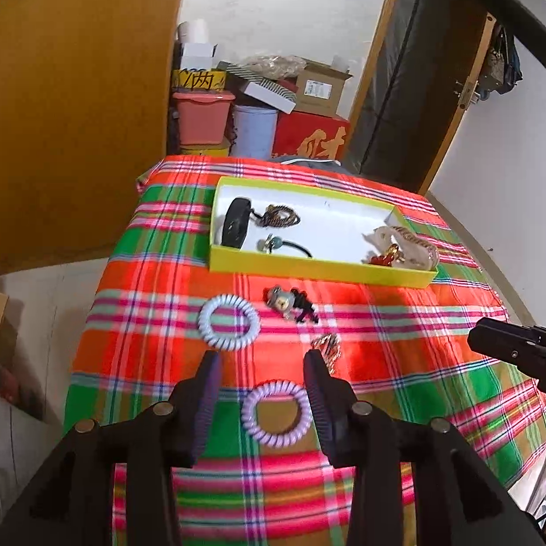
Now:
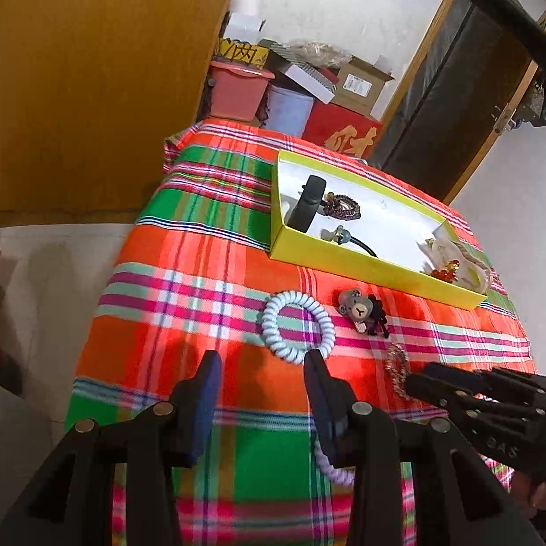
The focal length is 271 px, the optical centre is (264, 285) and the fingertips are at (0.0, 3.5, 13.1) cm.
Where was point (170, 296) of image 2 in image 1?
[133, 310]
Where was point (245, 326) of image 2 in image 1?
[187, 325]
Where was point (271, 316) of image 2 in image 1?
[204, 315]
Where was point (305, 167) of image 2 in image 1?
[246, 187]
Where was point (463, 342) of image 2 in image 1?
[412, 319]
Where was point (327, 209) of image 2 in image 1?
[263, 221]
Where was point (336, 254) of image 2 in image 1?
[264, 260]
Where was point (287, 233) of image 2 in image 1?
[215, 251]
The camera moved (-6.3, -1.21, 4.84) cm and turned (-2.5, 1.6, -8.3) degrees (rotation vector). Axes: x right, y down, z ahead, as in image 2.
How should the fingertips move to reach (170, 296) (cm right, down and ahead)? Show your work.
Same point in image 1: (133, 310)
Lens distortion: too large to triangulate
Estimated depth ≈ 16.7 cm
Right of the camera ≈ -6.1 cm
Down from the camera ≈ 0.7 cm
From the fingertips = (right, down, depth) - fingertips = (-6.1, 0.7, 16.7) - (0.0, 3.5, 13.1) = (-6.1, -2.8, 3.6) cm
Between the fingers? no
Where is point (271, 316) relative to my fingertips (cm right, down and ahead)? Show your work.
Same point in image 1: (204, 315)
Lens distortion: small
With the camera's turn undone = (204, 315) rotated by (2.5, -1.6, 8.3) degrees = (193, 294)
Shift in x = 193 - 271 = -78 px
Pixels from centre = 193 - 264 = -71 px
Depth = (focal length × move right - pixels from centre × move ahead) / shift = (271 × (-6.3) - (-71) × 4.84) / (-78) = (-1707.3 - (-343.64)) / (-78) = -1363.66 / (-78) = 17.5 cm
Right of the camera = (x - centre x) × depth / focal length = (271 - 264) × 17.5 / 271 = 0.5 cm
Down from the camera = (y - centre y) × depth / focal length = (316 - 285) × 17.5 / 271 = 2.0 cm
From the fingertips = (right, down, depth) - fingertips = (0.5, 2.0, 17.5) - (0.0, 3.5, 13.1) = (0.5, -1.5, 4.4) cm
Between the fingers? no
